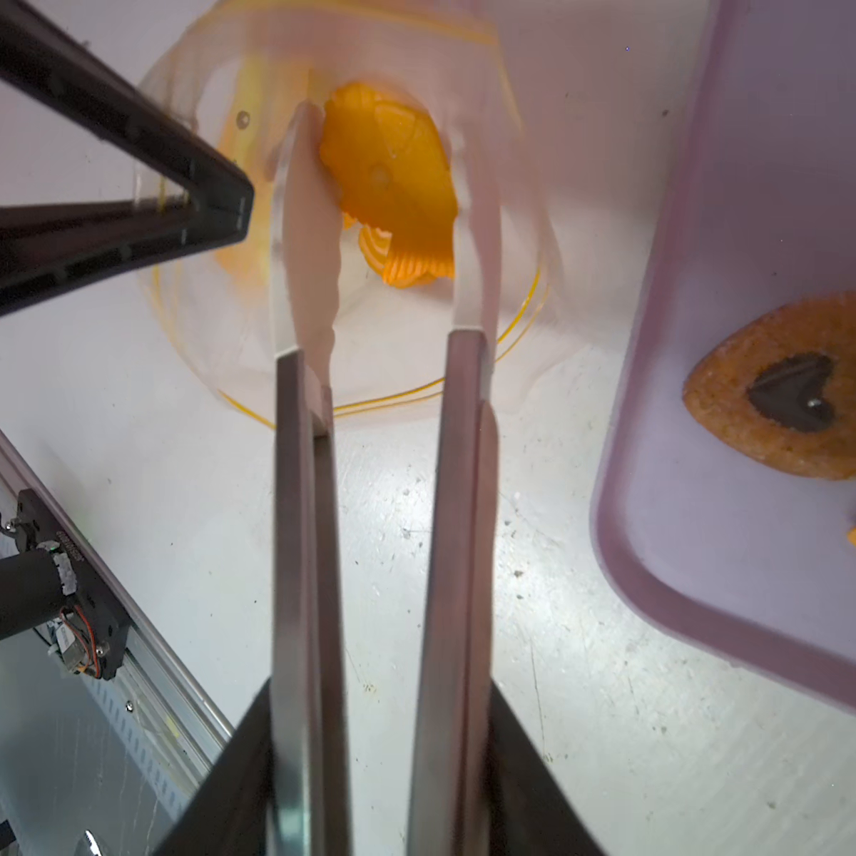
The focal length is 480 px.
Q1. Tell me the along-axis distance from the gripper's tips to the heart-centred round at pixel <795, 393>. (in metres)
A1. 0.073 metres

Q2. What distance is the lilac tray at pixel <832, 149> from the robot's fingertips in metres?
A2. 0.189 metres

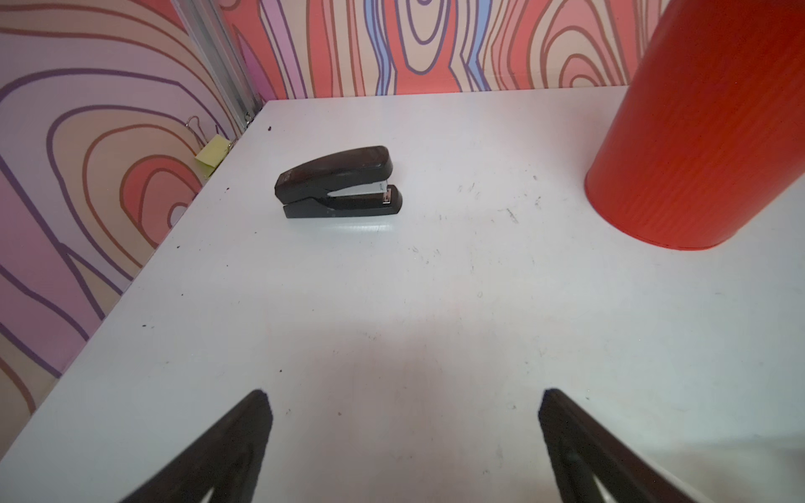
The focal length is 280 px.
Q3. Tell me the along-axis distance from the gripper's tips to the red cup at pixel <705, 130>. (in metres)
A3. 0.105 metres

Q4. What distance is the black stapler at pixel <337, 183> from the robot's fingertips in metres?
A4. 0.176 metres

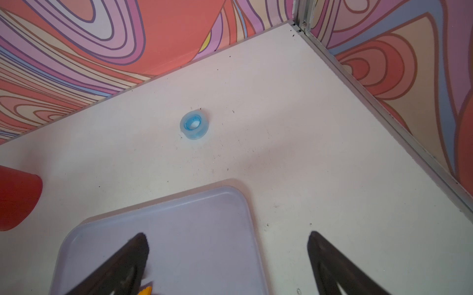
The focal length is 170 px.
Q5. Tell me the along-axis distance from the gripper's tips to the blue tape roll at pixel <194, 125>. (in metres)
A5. 0.255 metres

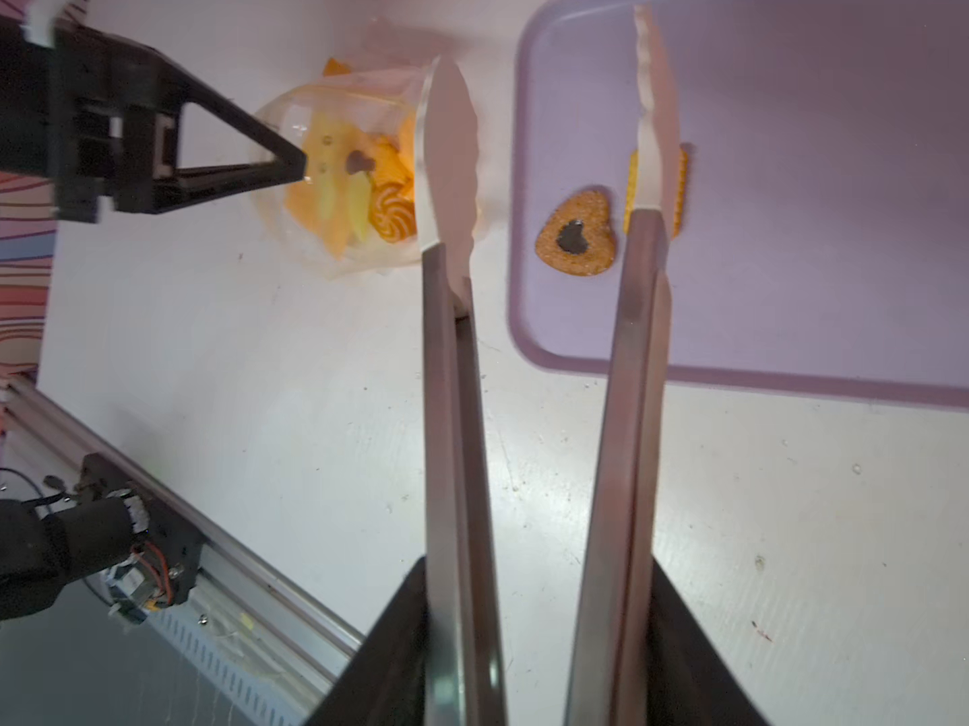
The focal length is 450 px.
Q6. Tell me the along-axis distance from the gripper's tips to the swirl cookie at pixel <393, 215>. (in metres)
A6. 0.278 metres

